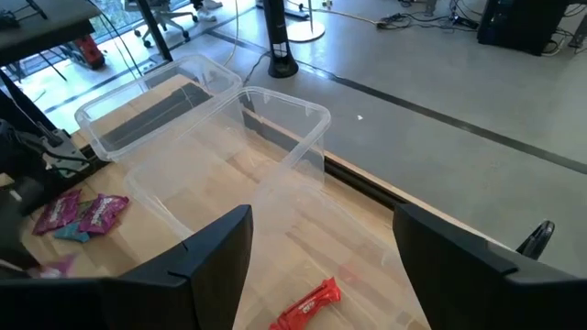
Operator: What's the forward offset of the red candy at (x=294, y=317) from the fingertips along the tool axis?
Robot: About 19.3 cm.
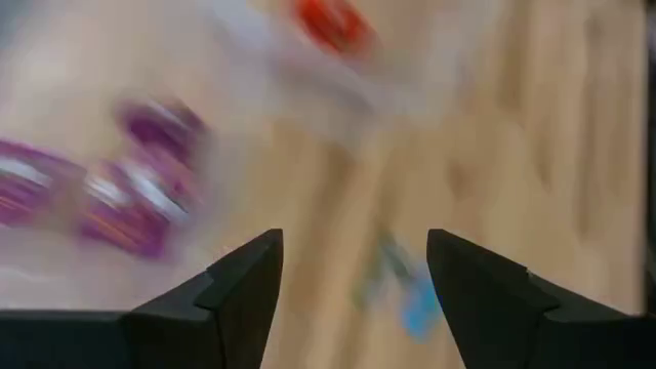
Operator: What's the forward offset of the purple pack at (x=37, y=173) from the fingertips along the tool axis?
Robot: About 17.4 cm.
